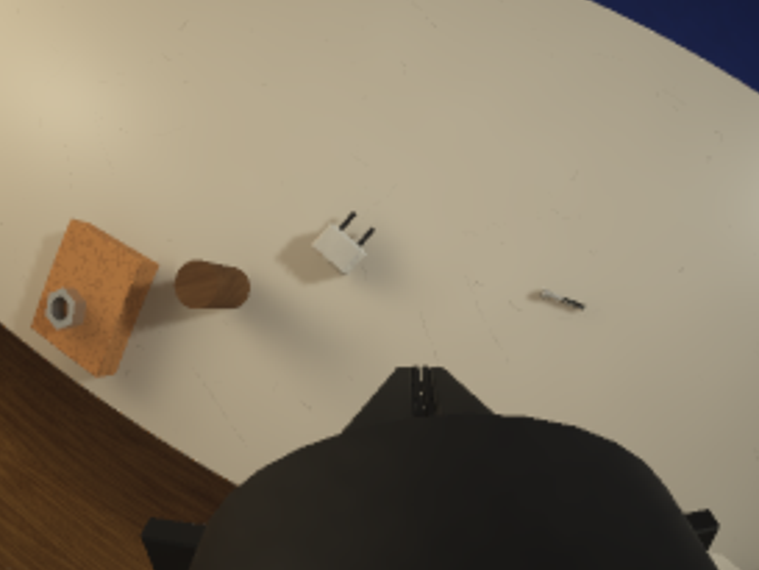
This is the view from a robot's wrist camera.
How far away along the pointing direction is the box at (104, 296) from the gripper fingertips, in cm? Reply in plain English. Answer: Measured along the approach axis, the fingertips are short of the box at (104, 296) by 22.2 cm.
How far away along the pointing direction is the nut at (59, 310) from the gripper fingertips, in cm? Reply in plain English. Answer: Measured along the approach axis, the fingertips are short of the nut at (59, 310) by 21.6 cm.
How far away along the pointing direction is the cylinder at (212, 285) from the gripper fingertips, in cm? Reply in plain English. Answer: Measured along the approach axis, the fingertips are short of the cylinder at (212, 285) by 18.4 cm.
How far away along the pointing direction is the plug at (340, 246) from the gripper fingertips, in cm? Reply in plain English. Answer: Measured along the approach axis, the fingertips are short of the plug at (340, 246) by 22.9 cm.
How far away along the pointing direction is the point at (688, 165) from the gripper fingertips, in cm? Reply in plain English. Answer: Measured along the approach axis, the fingertips are short of the point at (688, 165) by 25.3 cm.
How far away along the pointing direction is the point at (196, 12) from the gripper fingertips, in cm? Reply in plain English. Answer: Measured along the approach axis, the fingertips are short of the point at (196, 12) by 34.6 cm.
